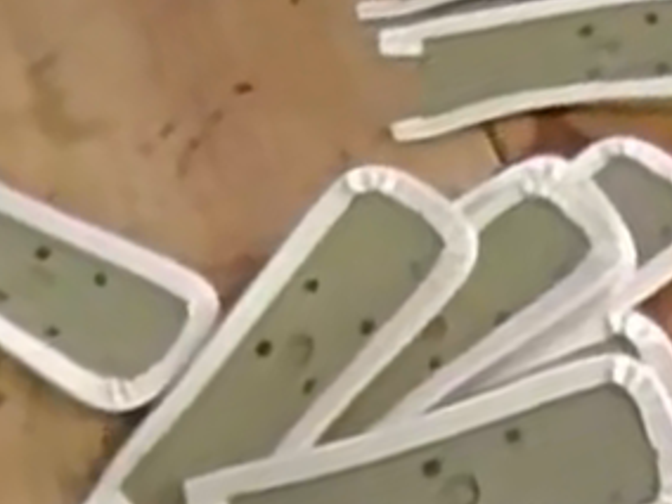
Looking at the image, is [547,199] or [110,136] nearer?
[547,199]

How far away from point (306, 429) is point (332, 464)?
13mm

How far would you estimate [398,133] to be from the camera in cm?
53.6

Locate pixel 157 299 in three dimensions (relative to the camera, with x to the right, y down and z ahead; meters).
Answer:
(-0.048, 0.013, 0.484)

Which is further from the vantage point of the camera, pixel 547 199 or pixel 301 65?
pixel 301 65

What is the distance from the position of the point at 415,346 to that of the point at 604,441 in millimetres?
55

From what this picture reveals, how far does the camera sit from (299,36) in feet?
1.855

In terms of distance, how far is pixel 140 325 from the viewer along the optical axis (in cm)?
48.1

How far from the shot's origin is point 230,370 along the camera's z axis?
0.461m

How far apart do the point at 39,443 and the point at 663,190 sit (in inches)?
7.26

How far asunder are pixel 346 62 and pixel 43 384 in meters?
0.144

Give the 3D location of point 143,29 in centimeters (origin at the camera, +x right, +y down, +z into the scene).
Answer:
(-6.1, -7.0, 56.7)

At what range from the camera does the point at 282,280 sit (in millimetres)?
463

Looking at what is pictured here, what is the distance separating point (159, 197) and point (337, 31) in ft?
0.276

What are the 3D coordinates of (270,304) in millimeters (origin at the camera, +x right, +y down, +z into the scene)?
(-17, 13, 461)

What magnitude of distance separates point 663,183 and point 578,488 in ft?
0.382

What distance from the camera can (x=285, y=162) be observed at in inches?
20.83

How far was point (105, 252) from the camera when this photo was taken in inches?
19.55

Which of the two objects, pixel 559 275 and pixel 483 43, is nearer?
pixel 559 275

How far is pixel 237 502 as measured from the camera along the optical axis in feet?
1.444

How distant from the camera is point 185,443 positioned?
457 mm
